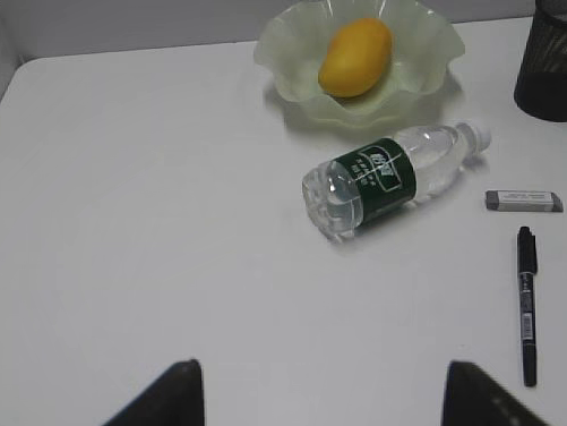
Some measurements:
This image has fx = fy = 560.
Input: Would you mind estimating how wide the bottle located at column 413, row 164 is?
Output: 55 millimeters.
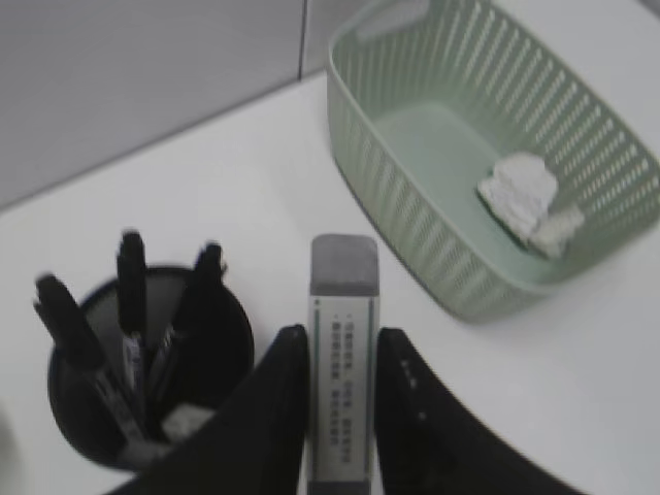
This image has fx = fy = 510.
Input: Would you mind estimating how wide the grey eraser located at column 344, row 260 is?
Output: 15 millimeters.
